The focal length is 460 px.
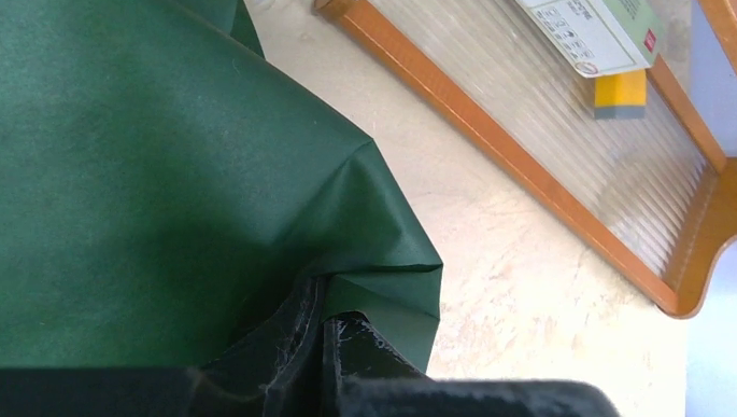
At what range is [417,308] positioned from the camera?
0.486 feet

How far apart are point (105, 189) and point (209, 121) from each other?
0.119ft

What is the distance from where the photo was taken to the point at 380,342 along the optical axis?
9.2 cm

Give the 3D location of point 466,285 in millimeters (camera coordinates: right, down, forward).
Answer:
(74, 58, 355)

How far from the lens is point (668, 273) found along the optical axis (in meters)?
0.510

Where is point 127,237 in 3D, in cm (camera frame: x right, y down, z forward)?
(-7.2, 0.9, 13.5)

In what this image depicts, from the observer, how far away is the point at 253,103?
5.25 inches

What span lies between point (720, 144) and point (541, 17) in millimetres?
339

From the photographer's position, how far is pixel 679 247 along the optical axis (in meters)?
0.520

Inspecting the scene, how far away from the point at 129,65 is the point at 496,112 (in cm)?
27.2

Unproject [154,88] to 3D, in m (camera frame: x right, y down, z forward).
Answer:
(-0.060, -0.033, 0.126)

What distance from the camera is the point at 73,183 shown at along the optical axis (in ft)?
0.424

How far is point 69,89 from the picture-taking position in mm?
124

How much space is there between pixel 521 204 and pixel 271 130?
0.290 metres

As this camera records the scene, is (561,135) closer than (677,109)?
Yes

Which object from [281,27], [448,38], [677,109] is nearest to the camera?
[281,27]

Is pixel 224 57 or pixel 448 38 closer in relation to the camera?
pixel 224 57

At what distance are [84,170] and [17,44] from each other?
0.037 m

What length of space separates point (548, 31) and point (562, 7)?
0.034 m

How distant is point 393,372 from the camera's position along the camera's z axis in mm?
76

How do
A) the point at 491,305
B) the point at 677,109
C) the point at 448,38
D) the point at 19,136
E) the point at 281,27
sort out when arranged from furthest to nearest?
the point at 677,109 > the point at 491,305 > the point at 448,38 > the point at 281,27 > the point at 19,136

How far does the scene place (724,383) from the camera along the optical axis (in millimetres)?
589

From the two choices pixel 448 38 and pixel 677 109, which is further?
pixel 677 109
